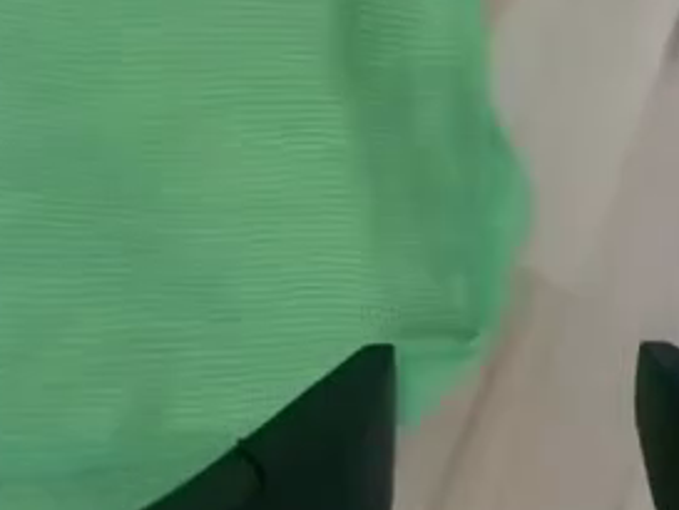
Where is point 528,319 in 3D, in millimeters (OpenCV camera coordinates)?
(61, 21, 253)

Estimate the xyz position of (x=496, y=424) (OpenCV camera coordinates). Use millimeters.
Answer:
(48, 52, 244)

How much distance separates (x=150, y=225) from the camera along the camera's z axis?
0.190 metres

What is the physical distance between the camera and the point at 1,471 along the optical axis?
0.184m

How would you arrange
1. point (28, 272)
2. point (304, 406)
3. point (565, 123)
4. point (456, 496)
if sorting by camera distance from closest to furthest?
point (304, 406) < point (28, 272) < point (456, 496) < point (565, 123)

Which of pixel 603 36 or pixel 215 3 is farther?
pixel 603 36

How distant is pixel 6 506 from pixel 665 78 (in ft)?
0.826

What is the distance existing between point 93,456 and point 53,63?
0.089 m

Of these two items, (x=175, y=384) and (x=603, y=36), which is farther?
(x=603, y=36)

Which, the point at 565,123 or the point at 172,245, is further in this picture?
the point at 565,123

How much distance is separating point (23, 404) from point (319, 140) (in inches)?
3.52

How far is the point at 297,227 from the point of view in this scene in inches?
7.80

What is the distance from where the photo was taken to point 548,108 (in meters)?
0.267

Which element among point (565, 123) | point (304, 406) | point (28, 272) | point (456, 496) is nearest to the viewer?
point (304, 406)

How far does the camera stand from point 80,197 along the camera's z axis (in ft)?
0.618

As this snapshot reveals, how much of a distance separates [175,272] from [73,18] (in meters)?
0.062

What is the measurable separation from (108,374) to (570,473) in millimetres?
146

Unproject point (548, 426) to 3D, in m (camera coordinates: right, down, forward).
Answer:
(0.067, 0.055, 0.251)

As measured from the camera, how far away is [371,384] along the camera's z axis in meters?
0.092

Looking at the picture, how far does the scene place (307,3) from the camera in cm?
20.3

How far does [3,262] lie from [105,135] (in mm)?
35

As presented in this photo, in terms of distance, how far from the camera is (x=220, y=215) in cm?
19.3

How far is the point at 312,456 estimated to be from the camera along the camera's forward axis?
0.073m
